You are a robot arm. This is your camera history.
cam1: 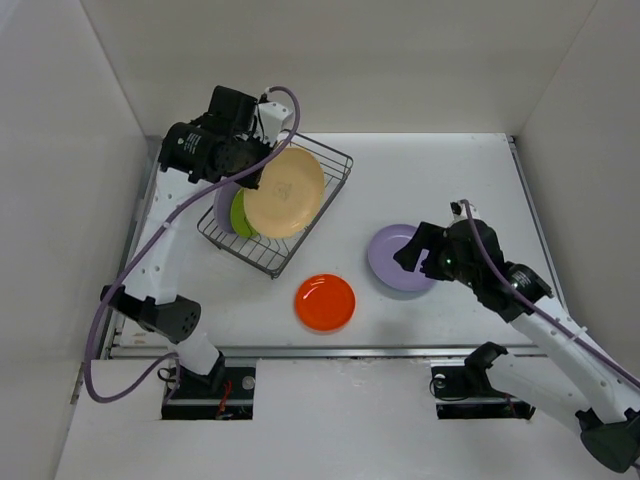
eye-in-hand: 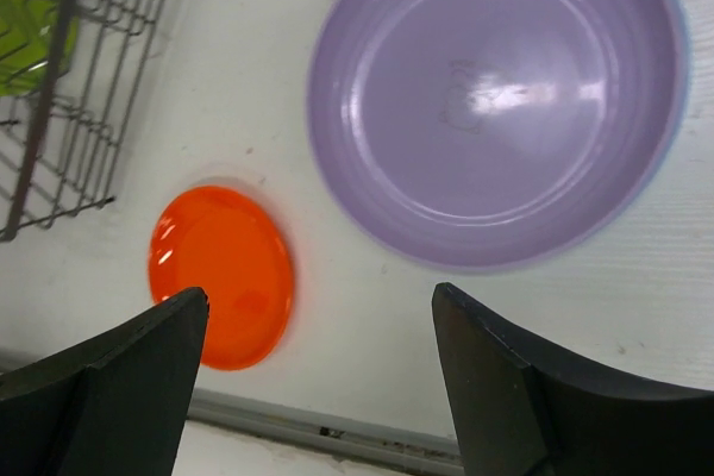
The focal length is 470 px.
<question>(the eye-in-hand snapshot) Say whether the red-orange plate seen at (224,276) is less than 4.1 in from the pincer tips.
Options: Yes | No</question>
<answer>No</answer>
